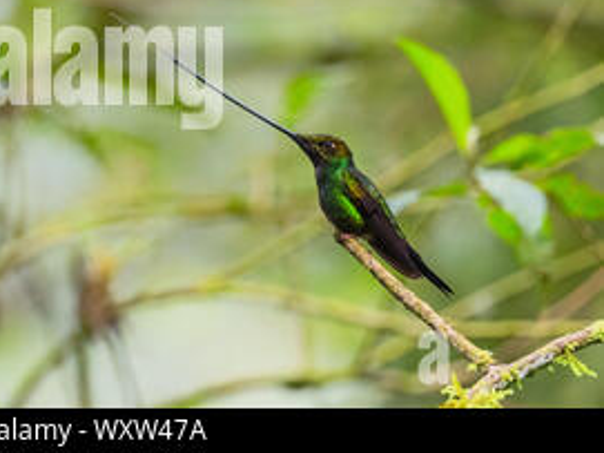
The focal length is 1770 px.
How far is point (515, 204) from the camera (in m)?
0.99
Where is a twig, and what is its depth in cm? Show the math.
Position in the image: (415, 302)
Opposite edges: (337, 233), (489, 364)
Apparent size = sqrt((489 - 337)^2 + (364 - 233)^2) = 201 px
Physical size: about 8.6 cm
Depth = focal length * physical size / apparent size = 1770 * 8.6 / 201 = 75.7 cm
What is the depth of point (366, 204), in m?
0.84
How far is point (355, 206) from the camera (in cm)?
84.3
